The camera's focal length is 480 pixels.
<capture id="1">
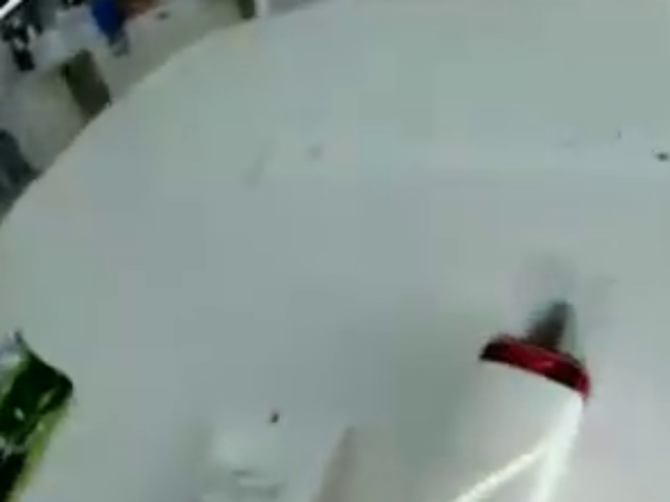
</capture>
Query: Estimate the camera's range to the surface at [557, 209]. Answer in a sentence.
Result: By my estimate, the surface at [557, 209] is 23.5 centimetres from the camera.
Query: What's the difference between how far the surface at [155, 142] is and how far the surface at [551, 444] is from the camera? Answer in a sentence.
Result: Subtracting the depth of the surface at [551, 444] from that of the surface at [155, 142] gives 37.4 centimetres.
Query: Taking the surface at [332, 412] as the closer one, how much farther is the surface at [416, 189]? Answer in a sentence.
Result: From the camera, the surface at [416, 189] is more distant than the surface at [332, 412] by 9.5 centimetres.
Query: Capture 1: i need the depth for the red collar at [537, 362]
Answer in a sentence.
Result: The red collar at [537, 362] is at a depth of 13.3 centimetres.
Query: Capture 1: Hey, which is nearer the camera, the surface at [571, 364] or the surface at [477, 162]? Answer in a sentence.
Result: Of the surface at [571, 364] and the surface at [477, 162], the one in front from the camera's view is the surface at [571, 364].
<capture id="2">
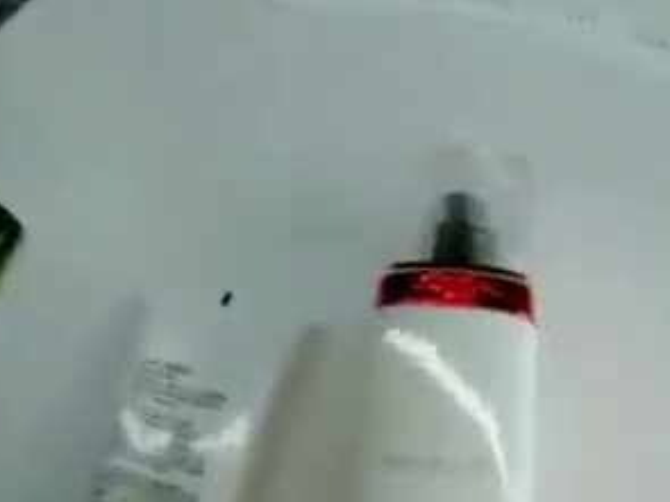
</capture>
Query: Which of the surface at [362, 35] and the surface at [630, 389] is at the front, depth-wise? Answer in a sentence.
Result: The nearer to the camera, of the surface at [362, 35] and the surface at [630, 389], is the surface at [630, 389].
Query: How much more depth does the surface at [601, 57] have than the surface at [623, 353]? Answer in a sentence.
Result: From the camera, the surface at [601, 57] is more distant than the surface at [623, 353] by 6.9 centimetres.
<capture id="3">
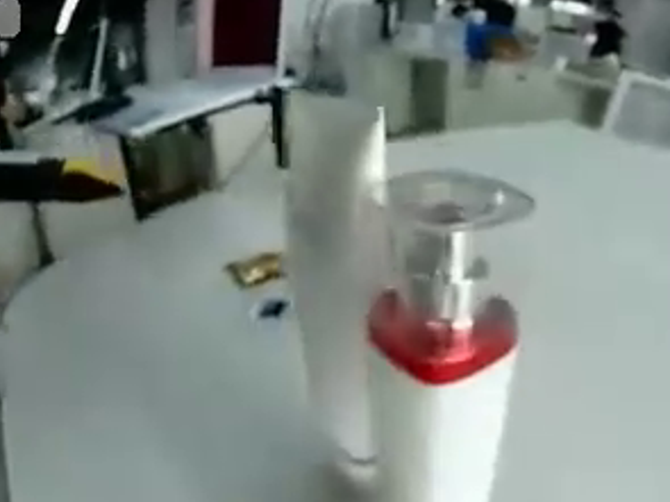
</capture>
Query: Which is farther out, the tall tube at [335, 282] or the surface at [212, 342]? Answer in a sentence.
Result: Between the tall tube at [335, 282] and the surface at [212, 342], the one lying at greater depth is the surface at [212, 342].
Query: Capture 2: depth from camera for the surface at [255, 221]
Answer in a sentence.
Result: The distance between the camera and the surface at [255, 221] comes out to 17.3 centimetres.
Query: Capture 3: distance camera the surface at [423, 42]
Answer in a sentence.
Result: Relative to the camera, the surface at [423, 42] sits at a depth of 325.9 centimetres.
